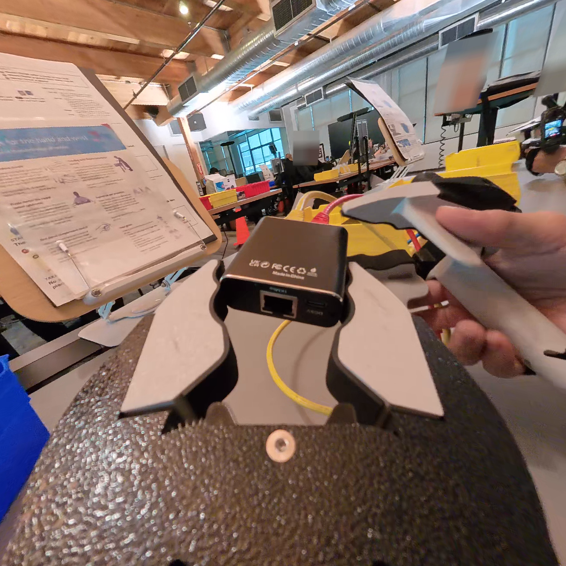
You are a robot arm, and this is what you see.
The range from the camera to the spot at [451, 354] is 7.3 cm.
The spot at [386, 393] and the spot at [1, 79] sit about 67.6 cm from each other.
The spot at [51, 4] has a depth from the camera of 280.6 cm.
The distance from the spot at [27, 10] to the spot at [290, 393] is 497.3 cm.
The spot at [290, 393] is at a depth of 22.7 cm.
